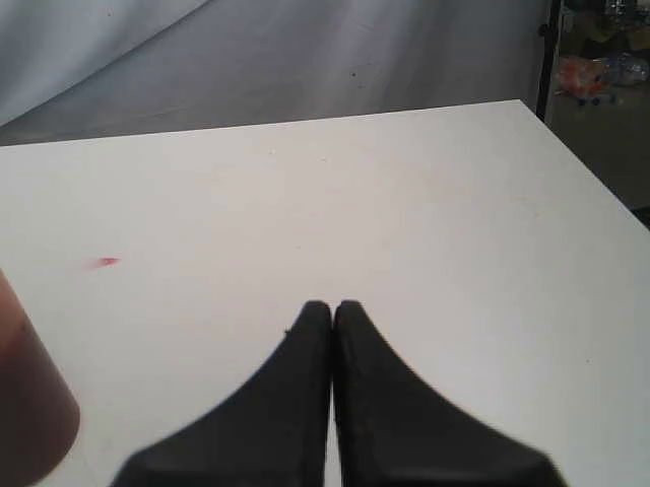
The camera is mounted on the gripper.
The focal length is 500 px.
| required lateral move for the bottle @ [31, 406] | left |
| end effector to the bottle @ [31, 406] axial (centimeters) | 13 |
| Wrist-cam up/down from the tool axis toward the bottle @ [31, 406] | down |
